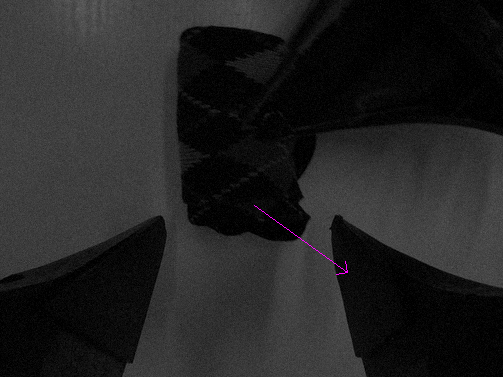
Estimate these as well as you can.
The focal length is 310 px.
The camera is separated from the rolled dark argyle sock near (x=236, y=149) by 13.7 centimetres.
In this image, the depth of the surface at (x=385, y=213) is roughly 21.5 centimetres.
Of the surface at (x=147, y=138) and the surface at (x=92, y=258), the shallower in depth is the surface at (x=92, y=258).
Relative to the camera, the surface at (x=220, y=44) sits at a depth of 13.1 centimetres.
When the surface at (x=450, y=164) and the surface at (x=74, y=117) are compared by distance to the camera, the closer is the surface at (x=74, y=117).
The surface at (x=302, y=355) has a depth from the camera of 22.8 centimetres.
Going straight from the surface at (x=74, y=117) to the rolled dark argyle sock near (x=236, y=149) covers 8.4 centimetres.
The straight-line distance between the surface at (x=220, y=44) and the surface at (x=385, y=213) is 15.6 centimetres.
